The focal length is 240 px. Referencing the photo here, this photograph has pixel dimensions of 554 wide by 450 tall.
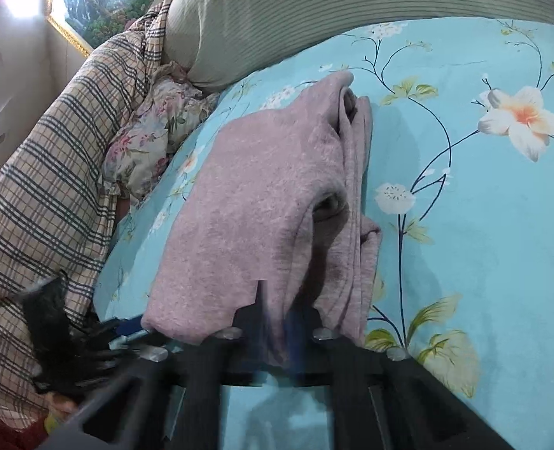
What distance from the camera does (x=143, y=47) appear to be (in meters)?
0.514

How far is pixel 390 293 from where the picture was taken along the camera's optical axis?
13.0cm

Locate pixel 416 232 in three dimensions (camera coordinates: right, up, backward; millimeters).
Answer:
(92, -5, -140)

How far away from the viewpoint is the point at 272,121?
26.3 cm

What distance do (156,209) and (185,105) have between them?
33.7cm

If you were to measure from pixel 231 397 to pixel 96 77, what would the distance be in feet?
2.577

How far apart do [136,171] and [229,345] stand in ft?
2.136

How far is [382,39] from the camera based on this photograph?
0.265m

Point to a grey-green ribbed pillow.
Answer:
(316, 13)

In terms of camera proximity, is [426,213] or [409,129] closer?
[426,213]

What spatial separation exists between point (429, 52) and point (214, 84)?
1.948 ft

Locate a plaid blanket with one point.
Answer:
[44, 187]

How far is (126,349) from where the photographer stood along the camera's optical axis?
6.86 inches

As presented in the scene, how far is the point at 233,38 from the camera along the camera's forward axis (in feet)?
1.442

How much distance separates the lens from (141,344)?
0.187 metres

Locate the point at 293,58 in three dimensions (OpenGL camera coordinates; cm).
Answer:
(3.5, 34.8, -41.2)

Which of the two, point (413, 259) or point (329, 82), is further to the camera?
point (329, 82)

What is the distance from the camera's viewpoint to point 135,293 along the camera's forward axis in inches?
12.68

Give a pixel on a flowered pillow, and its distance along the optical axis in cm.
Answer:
(152,137), 57.2 cm

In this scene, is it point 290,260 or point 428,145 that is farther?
point 428,145
